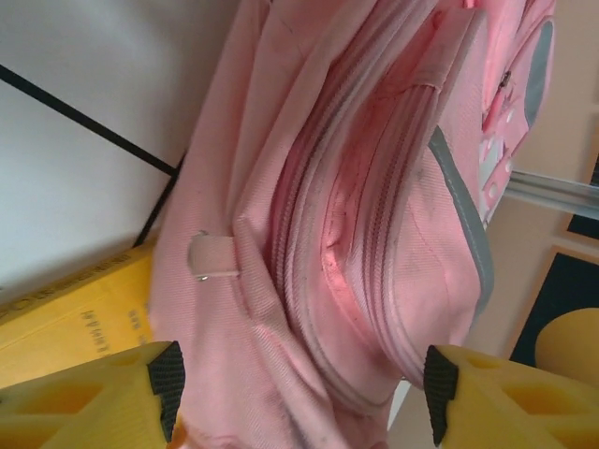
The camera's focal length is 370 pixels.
Seen from the hand camera, aiming at the bag located at (356,234) calls for a shift up.
The straight-line distance between the gripper tips and the yellow book located at (65,318) is 104 mm.
Measured along the approach axis, the fingertips are short of the bag located at (356,234) by 43 mm.
The lateral offset of the bag located at (356,234) from the gripper fingertips is 18 mm right.
